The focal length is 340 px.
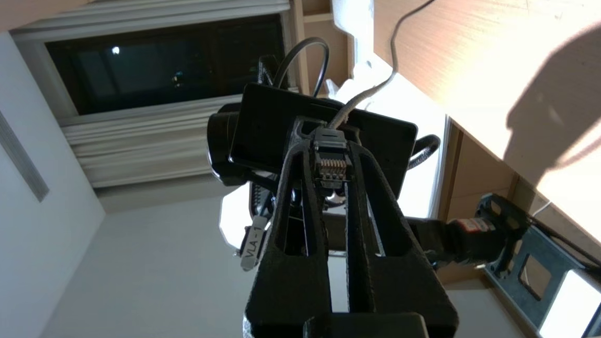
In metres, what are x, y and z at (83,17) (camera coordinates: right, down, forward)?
(-1.411, -0.984, 2.160)

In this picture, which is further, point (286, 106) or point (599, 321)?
point (599, 321)

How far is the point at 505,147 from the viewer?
560 millimetres

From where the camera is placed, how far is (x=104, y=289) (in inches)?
88.49

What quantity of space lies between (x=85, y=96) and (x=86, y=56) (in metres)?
0.32

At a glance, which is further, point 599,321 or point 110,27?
point 110,27

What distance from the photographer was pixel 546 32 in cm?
44.1

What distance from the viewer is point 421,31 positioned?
0.79 m

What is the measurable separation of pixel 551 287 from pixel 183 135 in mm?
2640

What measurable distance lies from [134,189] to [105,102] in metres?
0.77

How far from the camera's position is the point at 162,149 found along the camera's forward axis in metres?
2.77

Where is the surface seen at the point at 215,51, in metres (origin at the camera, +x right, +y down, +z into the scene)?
(-0.650, -0.891, 2.546)

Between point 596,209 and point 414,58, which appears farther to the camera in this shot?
point 414,58

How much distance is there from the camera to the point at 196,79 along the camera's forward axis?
265.4cm

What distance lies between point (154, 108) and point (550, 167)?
2.69 m

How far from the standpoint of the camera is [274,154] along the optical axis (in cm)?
22.4

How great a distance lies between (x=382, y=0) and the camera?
3.281 feet
